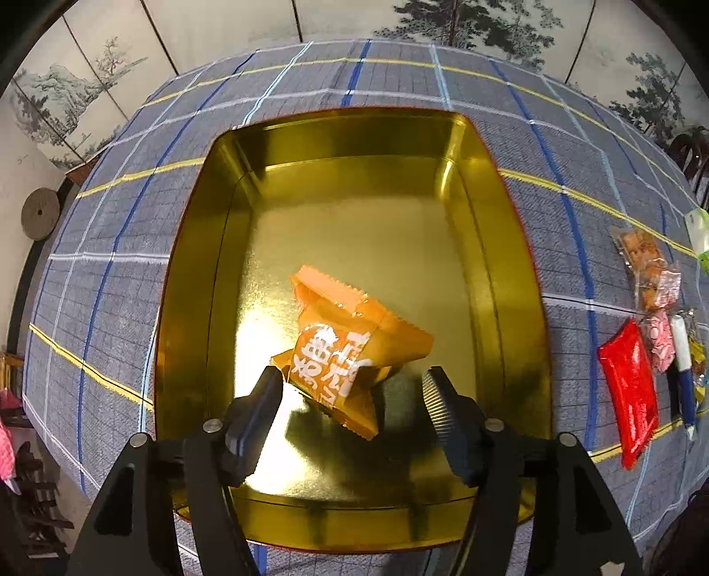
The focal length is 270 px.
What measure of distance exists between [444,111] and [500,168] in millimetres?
79

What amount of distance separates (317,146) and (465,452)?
0.203 meters

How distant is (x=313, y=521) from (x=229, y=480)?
94mm

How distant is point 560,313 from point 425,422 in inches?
4.59

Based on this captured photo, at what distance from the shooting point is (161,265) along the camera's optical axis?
0.178 m

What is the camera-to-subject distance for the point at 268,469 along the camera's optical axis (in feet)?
0.424

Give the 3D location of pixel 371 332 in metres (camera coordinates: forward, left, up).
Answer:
(0.105, -0.007, -0.012)

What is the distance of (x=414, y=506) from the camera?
0.117 meters

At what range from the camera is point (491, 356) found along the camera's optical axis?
0.142 m

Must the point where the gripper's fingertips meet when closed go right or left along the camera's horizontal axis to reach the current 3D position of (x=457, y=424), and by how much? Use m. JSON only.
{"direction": "right", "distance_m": 0.034}

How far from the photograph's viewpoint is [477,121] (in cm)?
21.0

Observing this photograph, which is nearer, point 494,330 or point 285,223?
point 494,330

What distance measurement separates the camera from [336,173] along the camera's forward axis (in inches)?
7.43

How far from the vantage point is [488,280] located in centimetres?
15.5

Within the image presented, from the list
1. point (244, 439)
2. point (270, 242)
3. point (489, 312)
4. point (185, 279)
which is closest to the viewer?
point (244, 439)

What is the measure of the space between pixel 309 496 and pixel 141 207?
293 millimetres

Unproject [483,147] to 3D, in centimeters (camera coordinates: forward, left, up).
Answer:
(13.0, -7.7, 9.1)

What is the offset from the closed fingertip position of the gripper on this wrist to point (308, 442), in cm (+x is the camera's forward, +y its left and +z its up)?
(0.4, 2.5, -4.3)

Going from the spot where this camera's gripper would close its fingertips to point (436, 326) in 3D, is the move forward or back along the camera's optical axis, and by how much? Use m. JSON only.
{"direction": "forward", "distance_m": 0.020}

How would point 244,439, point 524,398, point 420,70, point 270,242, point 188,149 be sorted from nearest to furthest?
point 244,439, point 524,398, point 270,242, point 188,149, point 420,70

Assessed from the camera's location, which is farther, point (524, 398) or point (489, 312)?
point (489, 312)

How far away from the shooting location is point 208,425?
7.3 centimetres

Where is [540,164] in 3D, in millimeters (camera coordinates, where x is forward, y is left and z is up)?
(189, -177, 129)

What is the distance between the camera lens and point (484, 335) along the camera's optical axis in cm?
14.7

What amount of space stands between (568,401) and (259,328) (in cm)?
20.4

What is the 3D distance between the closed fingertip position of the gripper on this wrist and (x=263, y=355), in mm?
56

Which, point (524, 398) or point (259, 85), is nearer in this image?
point (524, 398)
